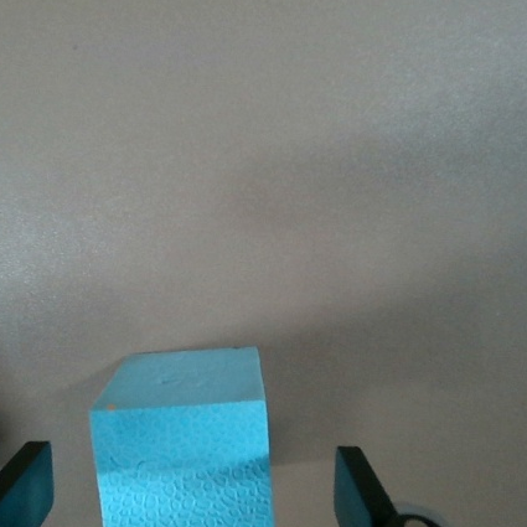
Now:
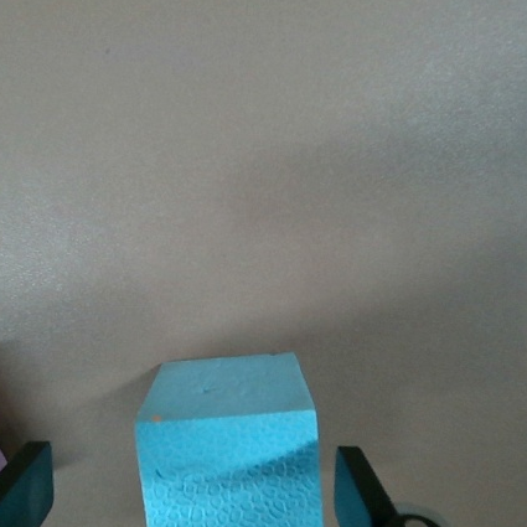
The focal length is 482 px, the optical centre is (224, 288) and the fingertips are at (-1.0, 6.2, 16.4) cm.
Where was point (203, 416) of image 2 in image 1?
[157, 405]
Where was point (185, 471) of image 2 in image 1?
[139, 459]
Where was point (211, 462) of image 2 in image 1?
[164, 451]
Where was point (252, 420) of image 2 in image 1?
[203, 410]
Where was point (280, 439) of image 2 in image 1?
[231, 429]
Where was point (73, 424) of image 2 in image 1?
[40, 415]
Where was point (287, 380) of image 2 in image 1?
[244, 372]
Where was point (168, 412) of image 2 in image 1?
[123, 401]
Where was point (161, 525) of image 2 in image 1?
[116, 511]
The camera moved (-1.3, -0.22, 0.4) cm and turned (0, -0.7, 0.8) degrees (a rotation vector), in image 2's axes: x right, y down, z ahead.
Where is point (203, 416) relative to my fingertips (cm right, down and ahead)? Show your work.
In image 1: (157, 405)
Lens distortion: small
Without the rotation = (157, 405) rotated by (0, 0.7, -0.8) degrees = (165, 406)
Shift in x = 165 - 203 = -38 px
Pixels from centre = 165 - 224 = -59 px
Depth = (focal length · move right - pixels from centre · move ahead) / shift = (482 · (-1.3) - (-59) · 0.4) / (-38) = (-626.6 - (-23.6)) / (-38) = -603 / (-38) = 15.9 cm
Right of the camera = (x - centre x) · depth / focal length = (203 - 224) · 15.9 / 482 = -0.7 cm
Down from the camera = (y - centre y) · depth / focal length = (416 - 288) · 15.9 / 482 = 4.2 cm
From the fingertips = (right, down, depth) - fingertips = (-0.7, 4.2, 15.9) - (-1.0, 6.2, 16.4) = (0.3, -2.0, -0.5) cm
Between the fingers? no
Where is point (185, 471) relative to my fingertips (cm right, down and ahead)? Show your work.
In image 1: (139, 459)
Lens distortion: small
Without the rotation = (139, 459) rotated by (0, 0.7, -0.8) degrees = (147, 460)
Shift in x = 147 - 185 = -38 px
Pixels from centre = 147 - 224 = -77 px
Depth = (focal length · move right - pixels from centre · move ahead) / shift = (482 · (-1.3) - (-77) · 0.4) / (-38) = (-626.6 - (-30.8)) / (-38) = -595.8 / (-38) = 15.7 cm
Right of the camera = (x - centre x) · depth / focal length = (185 - 224) · 15.7 / 482 = -1.3 cm
Down from the camera = (y - centre y) · depth / focal length = (471 - 288) · 15.7 / 482 = 6.0 cm
From the fingertips = (right, down, depth) - fingertips = (-1.3, 6.0, 15.7) - (-1.0, 6.2, 16.4) = (-0.3, -0.2, -0.7) cm
Between the fingers? yes
